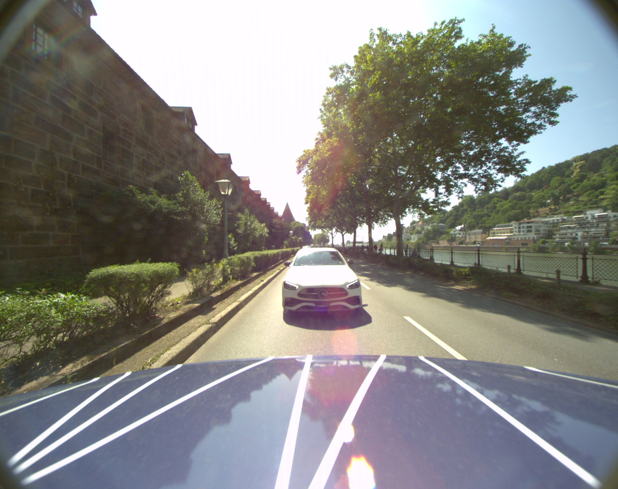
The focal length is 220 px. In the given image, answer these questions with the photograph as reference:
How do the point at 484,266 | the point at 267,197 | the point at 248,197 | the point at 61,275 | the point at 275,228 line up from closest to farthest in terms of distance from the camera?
the point at 61,275, the point at 484,266, the point at 248,197, the point at 275,228, the point at 267,197

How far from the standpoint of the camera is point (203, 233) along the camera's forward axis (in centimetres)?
1241

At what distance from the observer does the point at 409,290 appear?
8.06 meters

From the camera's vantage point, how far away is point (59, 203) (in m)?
6.70

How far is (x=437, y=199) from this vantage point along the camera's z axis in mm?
25600

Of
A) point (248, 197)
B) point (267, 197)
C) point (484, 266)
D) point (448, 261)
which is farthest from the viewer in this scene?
point (267, 197)

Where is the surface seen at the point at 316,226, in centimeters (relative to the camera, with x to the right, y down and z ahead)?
(223, -729, 7751)

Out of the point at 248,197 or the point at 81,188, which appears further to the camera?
the point at 248,197

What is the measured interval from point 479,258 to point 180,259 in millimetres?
16666

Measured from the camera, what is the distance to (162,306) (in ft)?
11.8

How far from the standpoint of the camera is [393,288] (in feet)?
27.7

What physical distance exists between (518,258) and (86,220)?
59.3 ft

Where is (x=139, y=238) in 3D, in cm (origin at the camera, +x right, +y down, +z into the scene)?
(-651, -33, 828)

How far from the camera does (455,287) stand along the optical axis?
28.1 feet

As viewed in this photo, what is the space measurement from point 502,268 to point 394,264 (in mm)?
5649

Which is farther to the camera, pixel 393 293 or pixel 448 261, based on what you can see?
pixel 448 261

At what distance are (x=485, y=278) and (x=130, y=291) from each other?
9.56 m

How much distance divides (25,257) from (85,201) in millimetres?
2480

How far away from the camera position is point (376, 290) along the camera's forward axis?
7837 mm

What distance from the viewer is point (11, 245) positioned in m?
5.63

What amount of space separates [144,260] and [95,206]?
8.04ft

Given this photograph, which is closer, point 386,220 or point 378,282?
point 378,282

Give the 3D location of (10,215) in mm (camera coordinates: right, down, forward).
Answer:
(-7767, -823, 5626)
